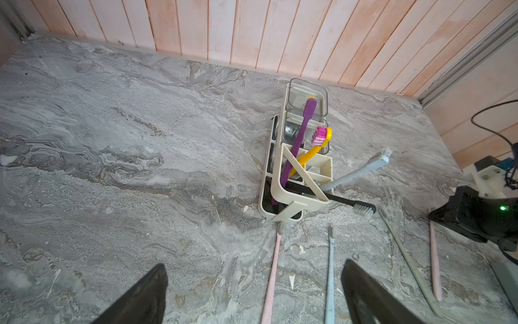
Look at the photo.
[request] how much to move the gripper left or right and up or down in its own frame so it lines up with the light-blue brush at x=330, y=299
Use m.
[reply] The sideways and vertical offset from the gripper's axis to the light-blue brush at x=330, y=299 is 0.118 m right and 0.214 m down.
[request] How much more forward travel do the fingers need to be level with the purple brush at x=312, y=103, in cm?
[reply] Approximately 17.1 cm.
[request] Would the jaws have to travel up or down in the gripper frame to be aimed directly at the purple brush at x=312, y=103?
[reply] In the gripper frame, the vertical direction toward the purple brush at x=312, y=103 is up.
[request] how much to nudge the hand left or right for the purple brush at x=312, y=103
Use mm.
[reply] Roughly 71 mm right for the purple brush at x=312, y=103.
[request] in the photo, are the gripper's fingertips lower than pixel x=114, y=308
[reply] No.
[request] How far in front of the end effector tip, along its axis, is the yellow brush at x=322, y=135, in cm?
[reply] 11.4 cm ahead.
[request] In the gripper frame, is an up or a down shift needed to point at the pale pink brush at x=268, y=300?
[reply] For pointing at the pale pink brush at x=268, y=300, the required vertical shift in the tool frame is down.
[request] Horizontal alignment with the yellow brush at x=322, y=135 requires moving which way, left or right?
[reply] Pretty sure it's right.
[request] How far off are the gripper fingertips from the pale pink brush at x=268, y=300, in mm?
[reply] Around 219 mm to the pale pink brush at x=268, y=300.
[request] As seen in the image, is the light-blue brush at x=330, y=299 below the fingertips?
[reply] Yes.
